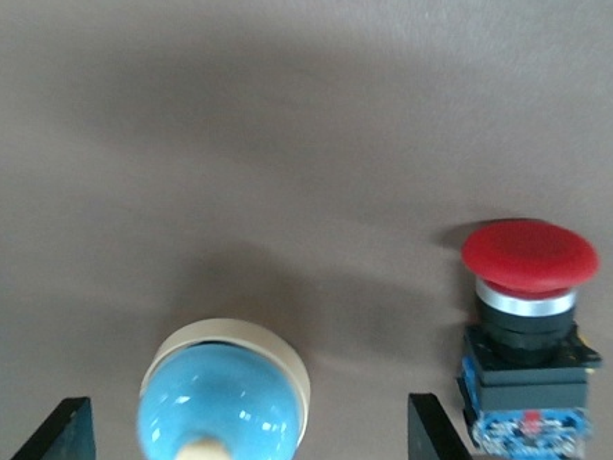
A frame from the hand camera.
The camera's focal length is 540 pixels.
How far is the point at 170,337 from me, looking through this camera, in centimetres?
Close to 20.0 centimetres.

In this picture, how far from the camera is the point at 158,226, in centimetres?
The depth is 18.8 centimetres.

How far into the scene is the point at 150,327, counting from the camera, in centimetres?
Its depth is about 20.2 centimetres.

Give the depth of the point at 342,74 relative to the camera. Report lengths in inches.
Somewhere near 6.5 inches.

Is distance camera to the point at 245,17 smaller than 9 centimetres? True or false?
false

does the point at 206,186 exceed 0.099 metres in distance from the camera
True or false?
true

